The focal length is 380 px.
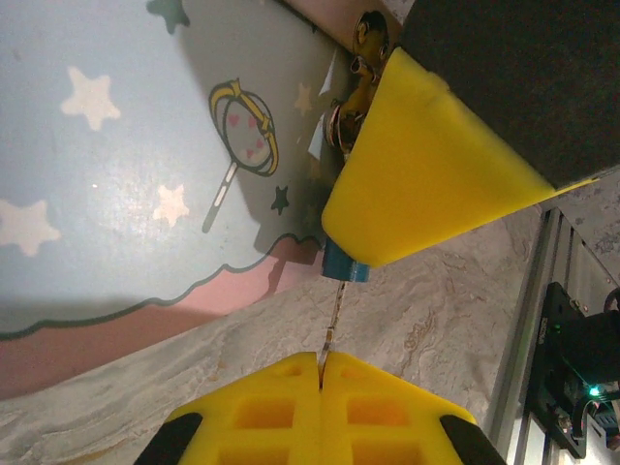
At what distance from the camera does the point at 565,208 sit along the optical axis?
623 mm

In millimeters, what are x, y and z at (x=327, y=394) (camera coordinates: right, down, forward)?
(2, 30, 70)

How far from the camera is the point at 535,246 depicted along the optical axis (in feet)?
1.638

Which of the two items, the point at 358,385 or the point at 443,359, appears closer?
the point at 358,385

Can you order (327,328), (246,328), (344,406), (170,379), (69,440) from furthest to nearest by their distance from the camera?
1. (327,328)
2. (246,328)
3. (170,379)
4. (69,440)
5. (344,406)

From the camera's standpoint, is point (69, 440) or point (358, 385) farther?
point (69, 440)

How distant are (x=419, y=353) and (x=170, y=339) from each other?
179 millimetres

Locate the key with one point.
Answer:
(332, 325)

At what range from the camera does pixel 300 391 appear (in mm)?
71

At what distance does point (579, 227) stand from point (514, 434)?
1.502 feet

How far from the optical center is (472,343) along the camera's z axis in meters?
0.321

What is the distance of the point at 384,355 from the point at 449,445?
0.685 feet

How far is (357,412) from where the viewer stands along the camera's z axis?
72 millimetres

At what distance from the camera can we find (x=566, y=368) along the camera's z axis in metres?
0.363

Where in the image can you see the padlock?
[345, 267]

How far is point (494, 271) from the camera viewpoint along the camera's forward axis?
400 mm

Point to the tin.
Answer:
[145, 174]

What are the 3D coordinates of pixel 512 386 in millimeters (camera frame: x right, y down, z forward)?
(174, 134, 330)

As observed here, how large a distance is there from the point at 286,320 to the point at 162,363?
2.90 inches

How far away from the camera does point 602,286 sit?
1.889 feet
